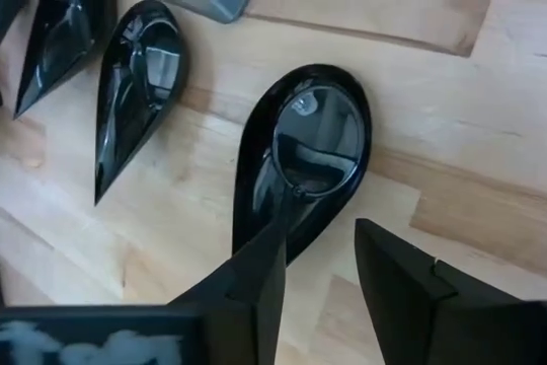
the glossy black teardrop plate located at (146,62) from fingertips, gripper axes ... Left by 0.08 m / up by 0.06 m / forward by 0.07 m.
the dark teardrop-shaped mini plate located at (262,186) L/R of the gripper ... Left.
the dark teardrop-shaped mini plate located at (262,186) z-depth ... 0.13 m.
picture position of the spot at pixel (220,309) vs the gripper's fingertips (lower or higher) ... Lower.
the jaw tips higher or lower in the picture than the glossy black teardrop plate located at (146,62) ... Lower.
